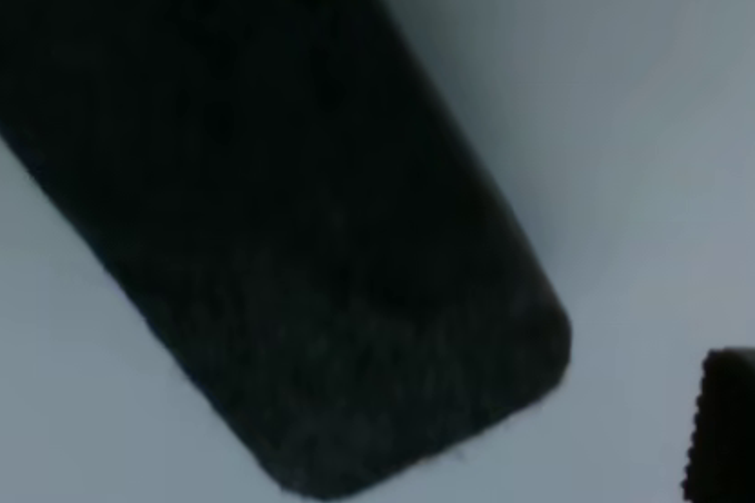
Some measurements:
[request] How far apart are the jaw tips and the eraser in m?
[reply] That's about 0.040 meters.
